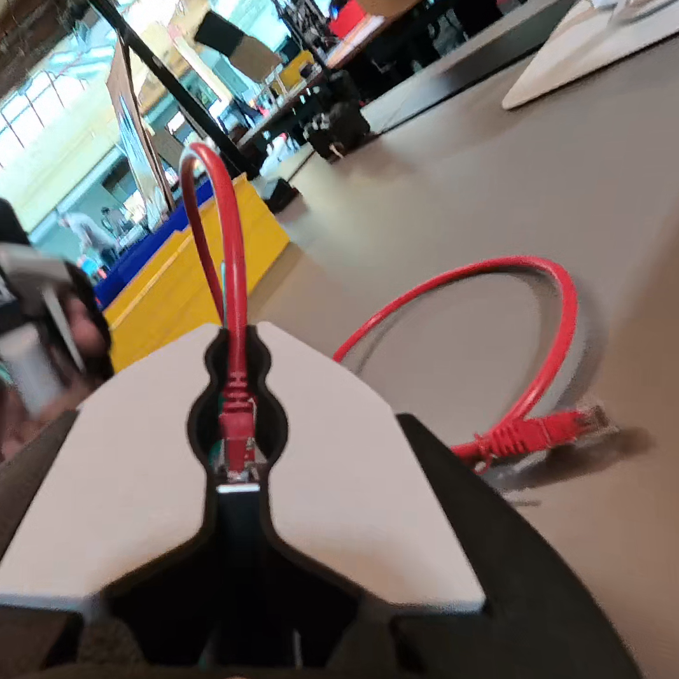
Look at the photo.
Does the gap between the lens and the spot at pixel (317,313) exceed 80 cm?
no
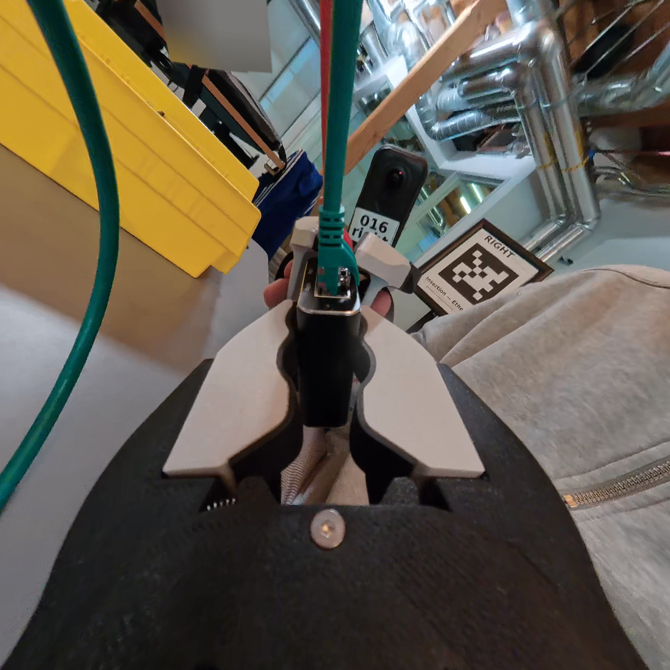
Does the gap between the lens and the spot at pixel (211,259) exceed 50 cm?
no
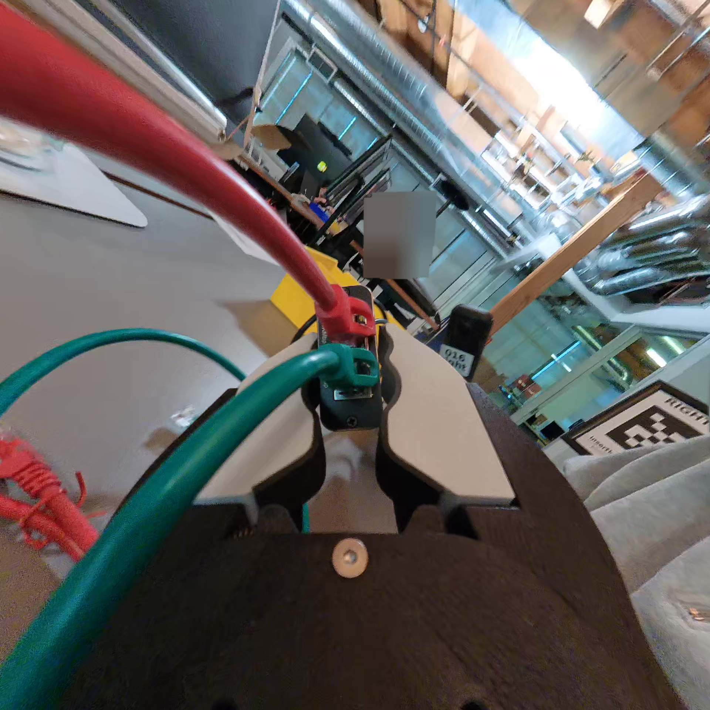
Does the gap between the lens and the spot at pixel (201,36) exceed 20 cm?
yes
